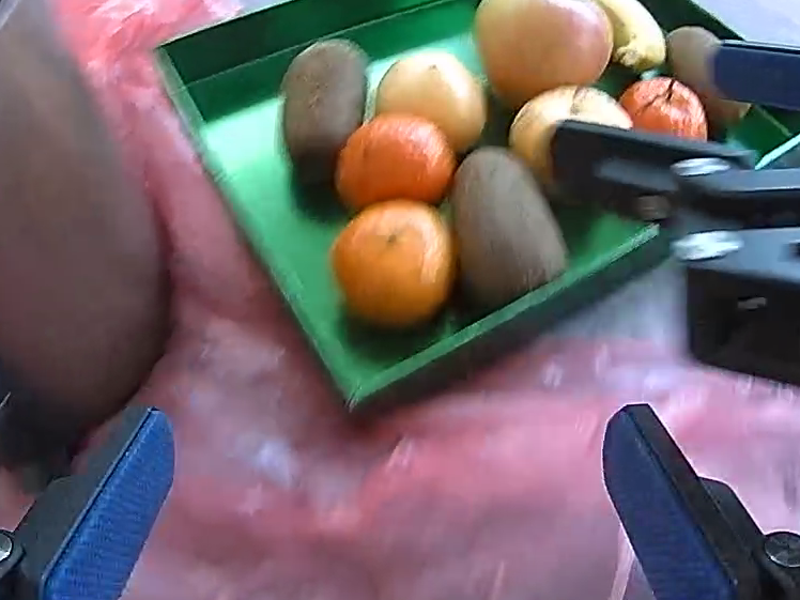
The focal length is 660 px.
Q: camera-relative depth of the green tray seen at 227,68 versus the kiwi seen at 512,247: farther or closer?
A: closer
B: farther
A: B
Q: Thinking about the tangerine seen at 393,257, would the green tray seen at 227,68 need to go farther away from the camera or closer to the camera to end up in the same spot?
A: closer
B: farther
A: A
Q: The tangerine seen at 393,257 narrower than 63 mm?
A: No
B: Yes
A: B
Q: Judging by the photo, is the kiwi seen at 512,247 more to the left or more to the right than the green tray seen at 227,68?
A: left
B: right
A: B
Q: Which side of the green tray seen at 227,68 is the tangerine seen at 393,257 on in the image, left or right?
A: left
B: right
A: B
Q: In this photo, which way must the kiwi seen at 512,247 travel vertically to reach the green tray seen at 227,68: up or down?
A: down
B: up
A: B
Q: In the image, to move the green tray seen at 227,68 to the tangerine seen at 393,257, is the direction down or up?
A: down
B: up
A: A
